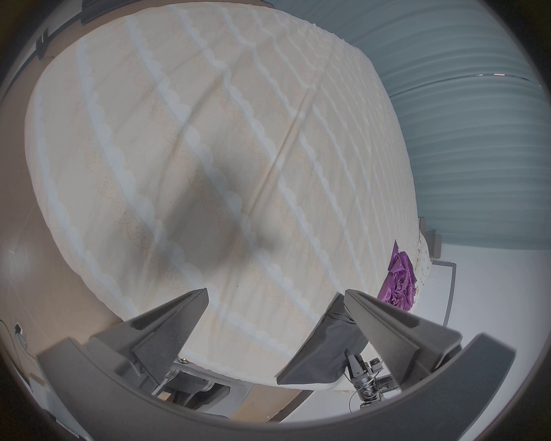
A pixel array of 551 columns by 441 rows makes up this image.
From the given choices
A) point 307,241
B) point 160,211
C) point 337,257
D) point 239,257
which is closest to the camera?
point 160,211

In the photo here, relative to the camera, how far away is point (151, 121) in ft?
0.32

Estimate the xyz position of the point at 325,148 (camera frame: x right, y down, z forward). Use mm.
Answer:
(87, -121, 231)

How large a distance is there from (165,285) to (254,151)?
167 millimetres

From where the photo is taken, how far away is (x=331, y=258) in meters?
0.25

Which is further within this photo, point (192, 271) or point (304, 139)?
point (304, 139)

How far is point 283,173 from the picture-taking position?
0.18 meters

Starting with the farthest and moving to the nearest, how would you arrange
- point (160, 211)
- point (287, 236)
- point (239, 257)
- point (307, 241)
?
point (307, 241) > point (287, 236) > point (239, 257) > point (160, 211)

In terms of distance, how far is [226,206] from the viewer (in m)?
0.15

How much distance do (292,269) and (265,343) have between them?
0.12 metres

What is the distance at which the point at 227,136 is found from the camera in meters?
0.14

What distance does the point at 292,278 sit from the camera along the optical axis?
19.9 cm

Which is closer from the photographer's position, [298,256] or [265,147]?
[265,147]

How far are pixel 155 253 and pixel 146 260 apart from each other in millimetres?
12

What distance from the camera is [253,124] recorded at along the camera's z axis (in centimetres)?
15.6

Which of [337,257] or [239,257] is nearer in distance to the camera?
[239,257]

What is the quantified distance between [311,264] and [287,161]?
0.505ft

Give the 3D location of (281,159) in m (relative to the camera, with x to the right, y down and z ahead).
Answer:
(0.009, -0.076, 0.180)

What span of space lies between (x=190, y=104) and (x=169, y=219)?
11.7cm

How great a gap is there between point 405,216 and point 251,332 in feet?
2.86

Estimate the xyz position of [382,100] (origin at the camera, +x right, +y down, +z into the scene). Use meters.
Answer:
(0.566, -0.626, 0.530)

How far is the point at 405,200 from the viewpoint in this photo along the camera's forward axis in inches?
24.91

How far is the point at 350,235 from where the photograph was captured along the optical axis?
0.28m
